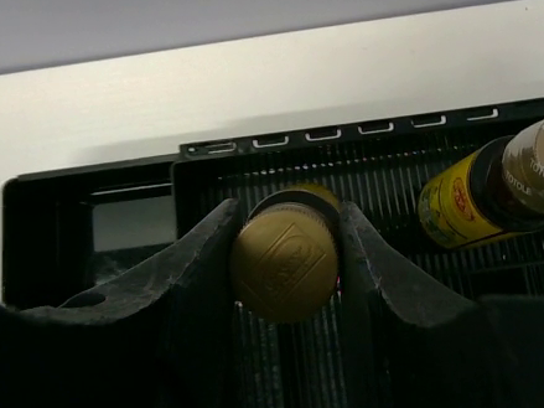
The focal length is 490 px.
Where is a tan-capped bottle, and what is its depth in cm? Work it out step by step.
Location: (286, 268)
Edges: (231, 254), (338, 254)
Apparent size = 338 − 231 = 107 px
Physical size ≈ 2.3 cm
Distance = focal length × physical size / apparent size = 490 × 2.3 / 107 = 10.5 cm
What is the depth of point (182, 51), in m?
0.318
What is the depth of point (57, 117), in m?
0.308
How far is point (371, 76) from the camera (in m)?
0.310
